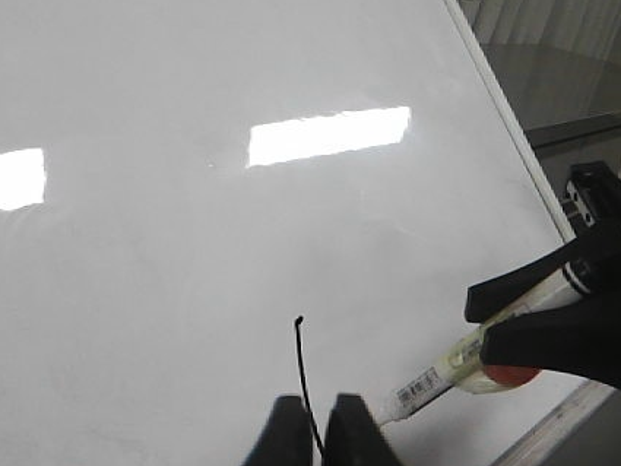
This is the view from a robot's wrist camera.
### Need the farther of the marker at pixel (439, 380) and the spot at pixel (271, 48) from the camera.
spot at pixel (271, 48)

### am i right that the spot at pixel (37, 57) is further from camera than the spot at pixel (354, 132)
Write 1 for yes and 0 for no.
0

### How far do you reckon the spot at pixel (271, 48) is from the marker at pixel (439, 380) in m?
0.216

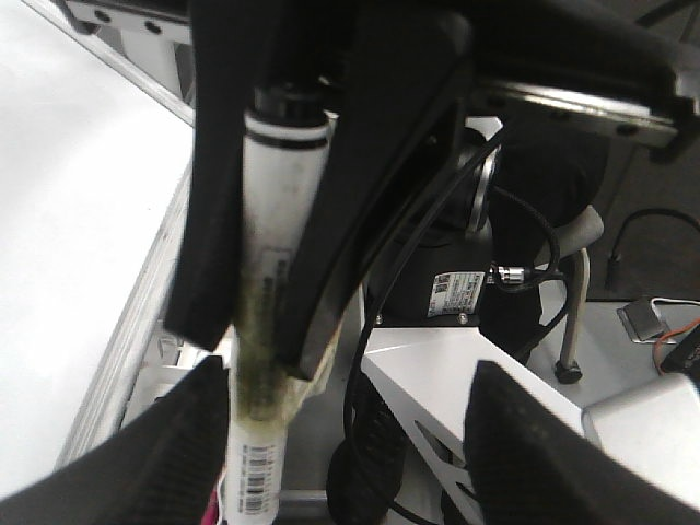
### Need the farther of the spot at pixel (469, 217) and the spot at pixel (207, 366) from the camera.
spot at pixel (469, 217)

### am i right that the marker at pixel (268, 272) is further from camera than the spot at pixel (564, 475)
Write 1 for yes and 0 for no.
1

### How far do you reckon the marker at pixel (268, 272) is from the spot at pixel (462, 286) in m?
0.301

